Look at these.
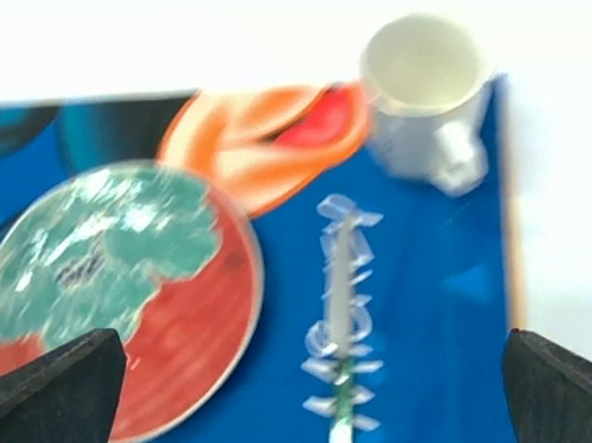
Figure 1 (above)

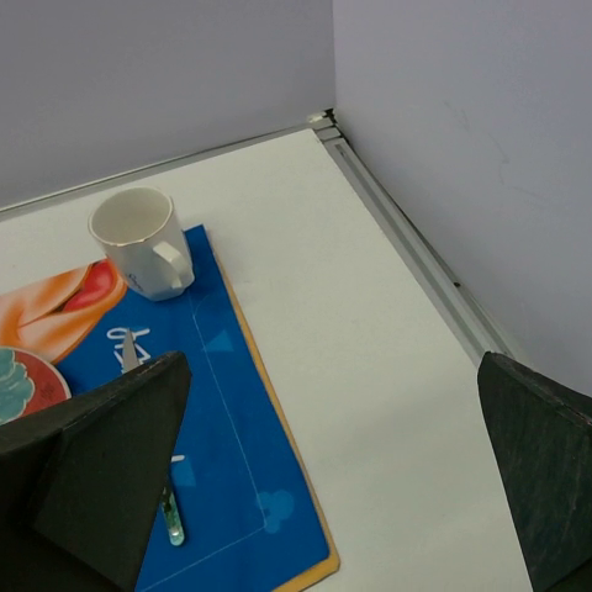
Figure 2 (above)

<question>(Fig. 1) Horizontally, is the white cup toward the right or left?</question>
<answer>right</answer>
